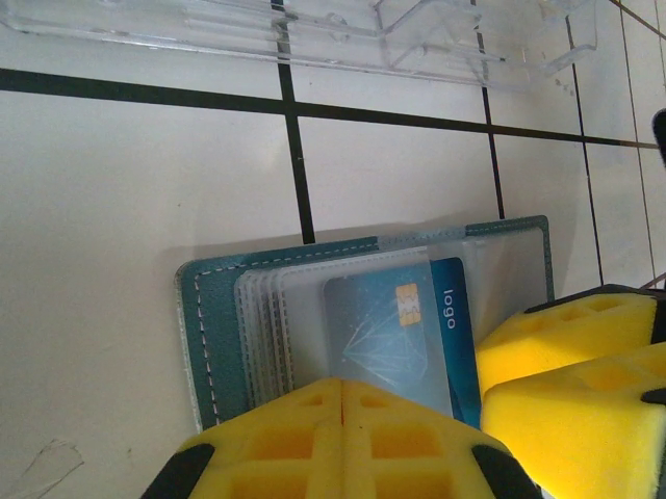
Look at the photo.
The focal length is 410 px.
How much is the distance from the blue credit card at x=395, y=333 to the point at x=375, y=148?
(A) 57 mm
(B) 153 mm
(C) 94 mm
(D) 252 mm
(A) 57 mm

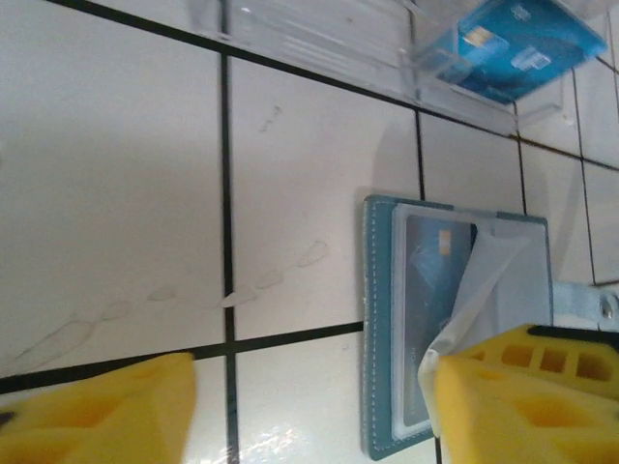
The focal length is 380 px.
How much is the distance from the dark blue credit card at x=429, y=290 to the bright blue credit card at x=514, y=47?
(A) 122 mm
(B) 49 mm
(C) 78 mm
(A) 122 mm

